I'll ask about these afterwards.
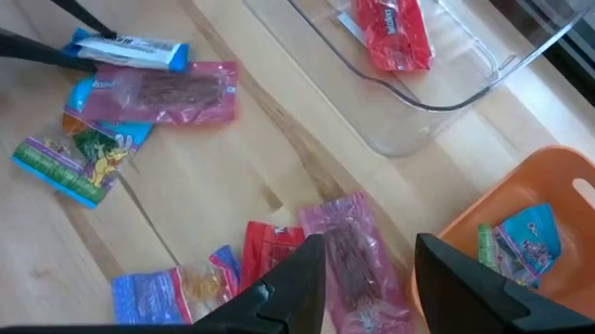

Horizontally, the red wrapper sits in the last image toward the right.
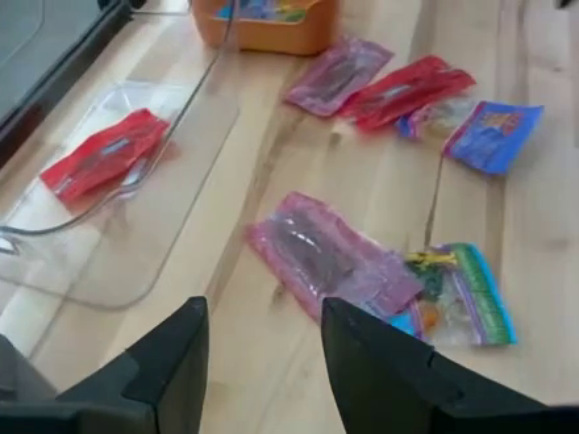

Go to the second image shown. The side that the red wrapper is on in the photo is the right.
